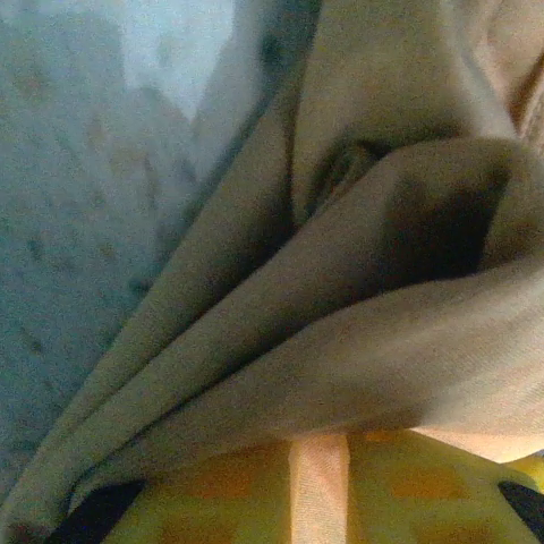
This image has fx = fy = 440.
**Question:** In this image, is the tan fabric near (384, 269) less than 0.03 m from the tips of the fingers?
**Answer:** no

